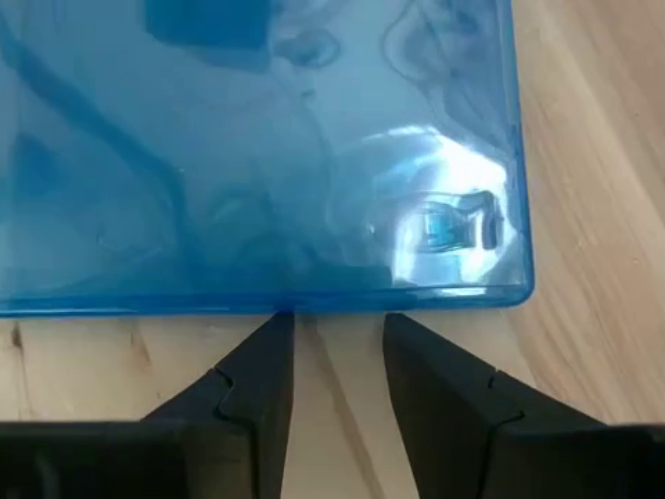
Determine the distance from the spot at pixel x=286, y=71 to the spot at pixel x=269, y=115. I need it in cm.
1.2
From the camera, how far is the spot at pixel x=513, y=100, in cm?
11.6
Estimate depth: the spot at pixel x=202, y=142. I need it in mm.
111
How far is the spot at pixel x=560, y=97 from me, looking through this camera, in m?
0.121
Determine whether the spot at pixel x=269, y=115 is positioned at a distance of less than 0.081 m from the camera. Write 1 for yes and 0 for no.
0
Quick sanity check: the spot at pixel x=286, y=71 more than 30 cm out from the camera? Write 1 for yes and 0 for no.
0
